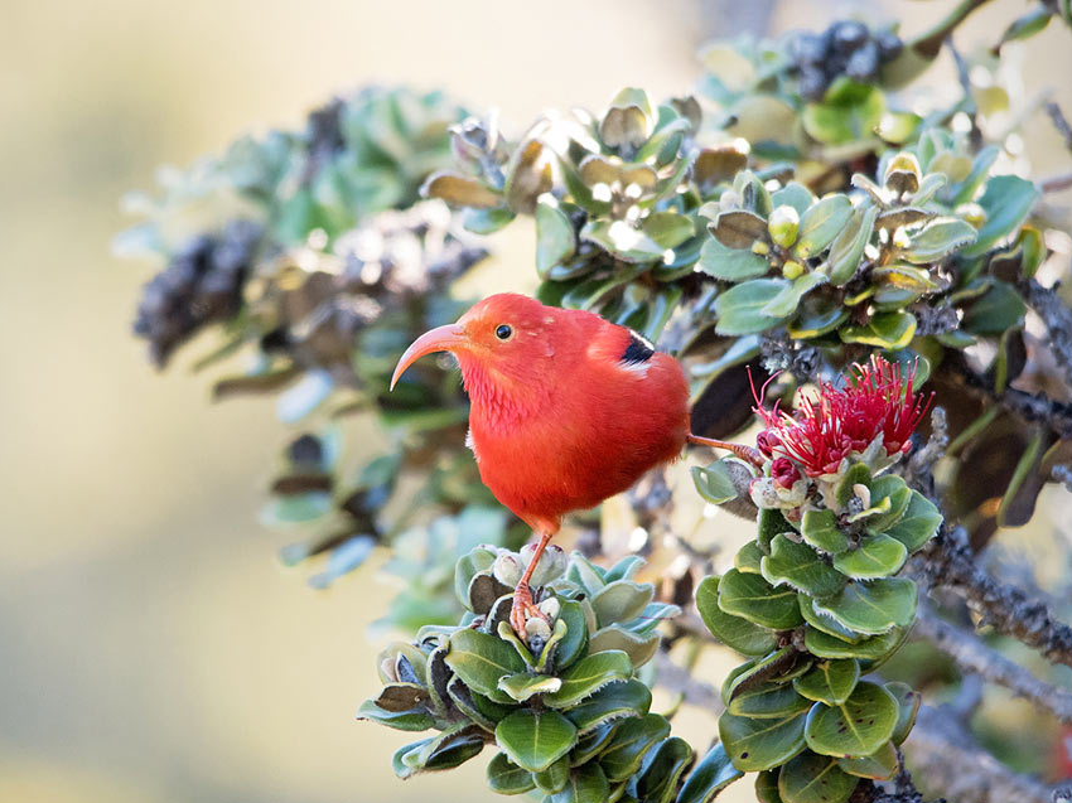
the fuzzy green leaf at (853,722) actual length:
0.028 m.
sensor-to-fuzzy green leaf at (853,722) distance:
0.523 m.
breadth of the fuzzy green leaf at (853,722):
0.017 m.
